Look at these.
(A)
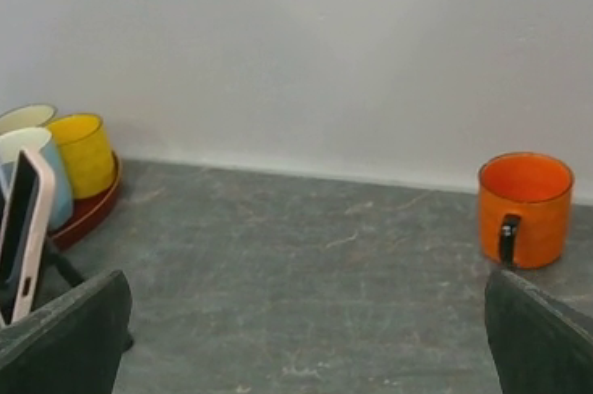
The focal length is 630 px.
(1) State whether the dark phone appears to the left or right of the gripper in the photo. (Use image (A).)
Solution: Left.
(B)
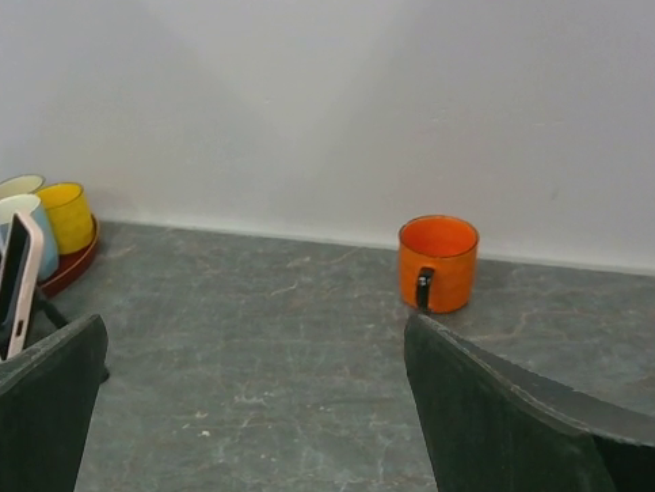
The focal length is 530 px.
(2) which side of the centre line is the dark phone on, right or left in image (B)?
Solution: Left.
